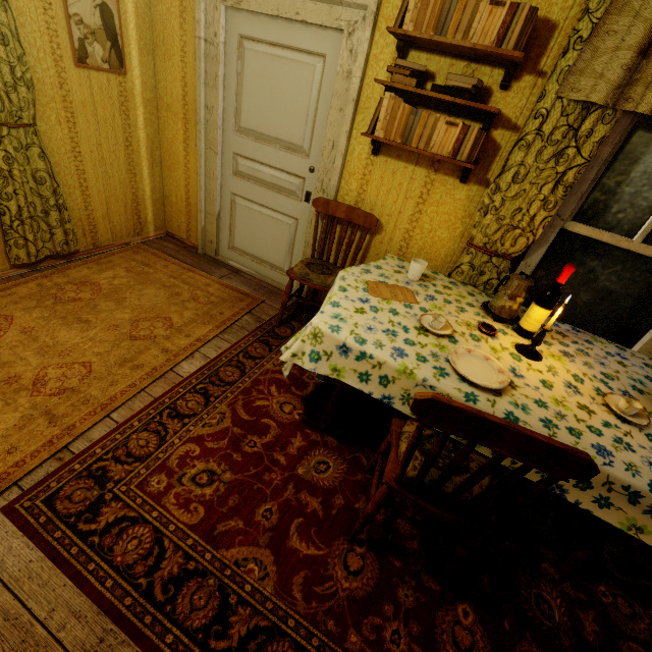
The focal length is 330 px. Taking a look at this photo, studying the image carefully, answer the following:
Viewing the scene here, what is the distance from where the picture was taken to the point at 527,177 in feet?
6.61

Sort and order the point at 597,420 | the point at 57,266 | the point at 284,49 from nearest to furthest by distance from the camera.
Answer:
the point at 597,420 < the point at 284,49 < the point at 57,266

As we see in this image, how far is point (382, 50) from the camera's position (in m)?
2.19

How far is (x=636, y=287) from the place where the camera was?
2.18 metres

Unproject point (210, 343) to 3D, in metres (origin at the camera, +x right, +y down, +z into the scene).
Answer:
(-0.93, 0.14, 2.61)

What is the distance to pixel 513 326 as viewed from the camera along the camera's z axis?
206 cm

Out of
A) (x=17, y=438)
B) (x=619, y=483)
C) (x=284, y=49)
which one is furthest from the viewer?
(x=284, y=49)

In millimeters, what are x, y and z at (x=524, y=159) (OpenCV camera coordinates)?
(1195, -1005, 1967)

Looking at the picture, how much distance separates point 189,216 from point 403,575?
373cm

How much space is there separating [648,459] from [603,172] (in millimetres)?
1677

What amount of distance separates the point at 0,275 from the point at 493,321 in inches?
150

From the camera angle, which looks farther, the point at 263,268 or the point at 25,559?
the point at 263,268

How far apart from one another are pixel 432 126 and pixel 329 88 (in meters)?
0.96

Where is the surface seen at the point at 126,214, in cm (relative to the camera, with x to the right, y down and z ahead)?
(-209, -117, 342)

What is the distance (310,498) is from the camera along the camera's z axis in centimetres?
179

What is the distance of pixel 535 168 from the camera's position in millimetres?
1980

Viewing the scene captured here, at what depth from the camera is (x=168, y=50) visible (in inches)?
114

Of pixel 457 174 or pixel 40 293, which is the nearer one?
pixel 457 174

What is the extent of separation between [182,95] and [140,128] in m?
0.54

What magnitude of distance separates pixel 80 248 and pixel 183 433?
7.87 feet

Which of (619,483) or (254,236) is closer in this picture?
(619,483)

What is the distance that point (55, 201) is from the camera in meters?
2.69

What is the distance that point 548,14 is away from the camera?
1786mm
